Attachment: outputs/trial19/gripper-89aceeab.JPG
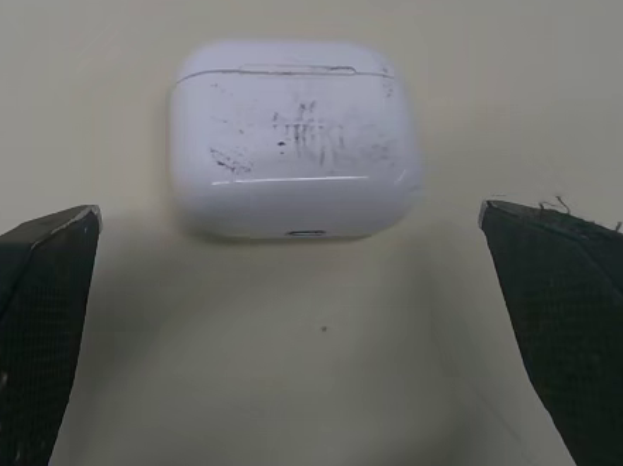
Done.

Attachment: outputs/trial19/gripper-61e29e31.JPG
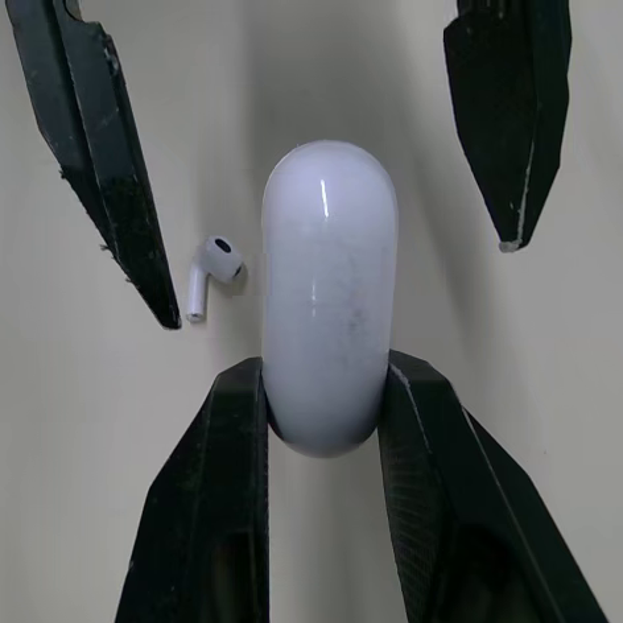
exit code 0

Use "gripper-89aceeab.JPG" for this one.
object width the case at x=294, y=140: 0.046 meters
